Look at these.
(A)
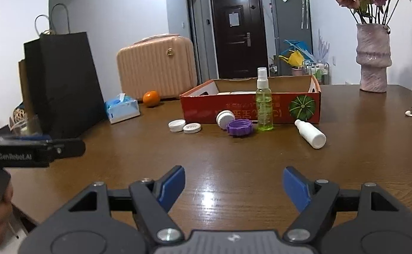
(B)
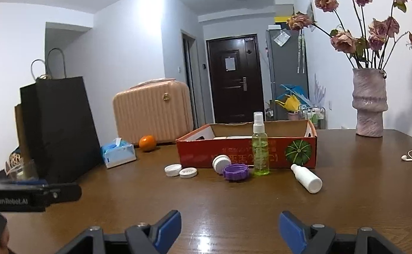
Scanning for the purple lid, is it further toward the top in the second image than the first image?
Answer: No
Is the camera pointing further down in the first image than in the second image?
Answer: Yes
